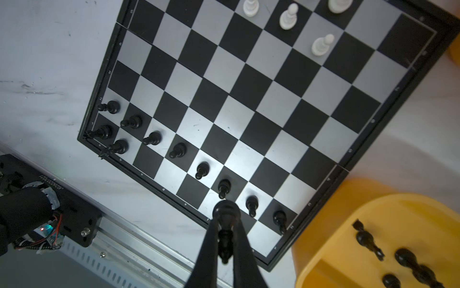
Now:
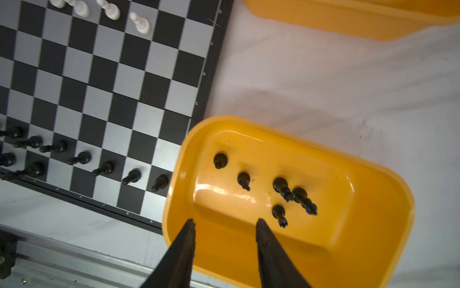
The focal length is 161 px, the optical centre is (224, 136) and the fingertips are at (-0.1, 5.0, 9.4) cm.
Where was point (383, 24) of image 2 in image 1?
out of view
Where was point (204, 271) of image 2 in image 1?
out of view
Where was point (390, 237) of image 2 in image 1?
out of view
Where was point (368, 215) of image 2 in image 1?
out of view
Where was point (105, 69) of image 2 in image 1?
[255, 83]
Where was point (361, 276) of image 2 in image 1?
out of view
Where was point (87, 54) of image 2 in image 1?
[239, 61]
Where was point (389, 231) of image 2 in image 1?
out of view
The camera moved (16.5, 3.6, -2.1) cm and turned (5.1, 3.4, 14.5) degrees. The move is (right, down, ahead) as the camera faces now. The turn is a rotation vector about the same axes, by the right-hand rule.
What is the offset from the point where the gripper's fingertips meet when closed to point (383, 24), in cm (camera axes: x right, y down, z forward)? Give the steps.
In image 1: out of view, so can't triangulate
Depth ~ 16.1 cm
Right of the camera ~ 16.1 cm
Down from the camera ~ -10.4 cm
From the fingertips = (right, down, depth) - fingertips = (16.1, -10.4, 16.1) - (-0.1, 5.0, 9.4) = (16.2, -15.4, 6.7) cm
Between the fingers? no
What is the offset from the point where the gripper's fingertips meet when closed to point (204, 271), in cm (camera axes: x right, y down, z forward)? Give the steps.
In image 1: out of view, so can't triangulate
Depth ~ 17.6 cm
Right of the camera ~ -2.1 cm
Down from the camera ~ 13.9 cm
From the fingertips = (right, down, depth) - fingertips = (-2.1, 13.9, 17.6) - (-0.1, 5.0, 9.4) = (-2.0, 8.9, 8.2) cm
Between the fingers? no
